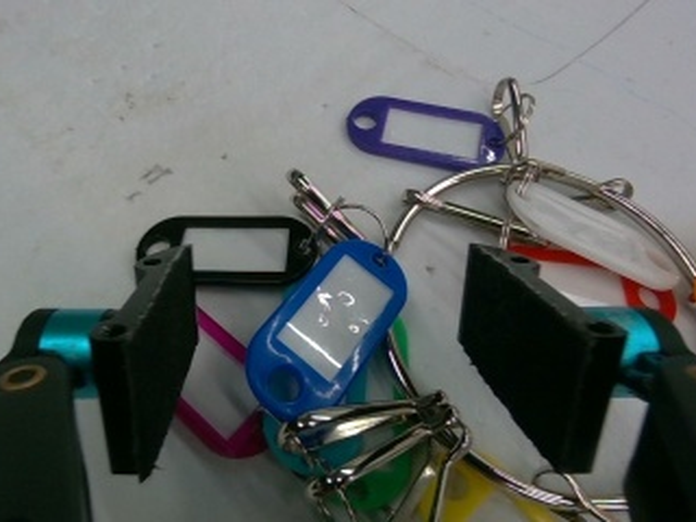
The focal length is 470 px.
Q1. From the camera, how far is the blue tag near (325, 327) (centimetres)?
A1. roughly 10.0cm

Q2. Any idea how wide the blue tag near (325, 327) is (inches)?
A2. roughly 0.8in

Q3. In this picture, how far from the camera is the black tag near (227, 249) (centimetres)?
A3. roughly 12.3cm

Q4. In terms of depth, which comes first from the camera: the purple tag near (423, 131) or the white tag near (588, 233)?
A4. the white tag

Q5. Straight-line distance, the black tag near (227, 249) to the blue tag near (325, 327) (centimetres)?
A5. roughly 3.7cm

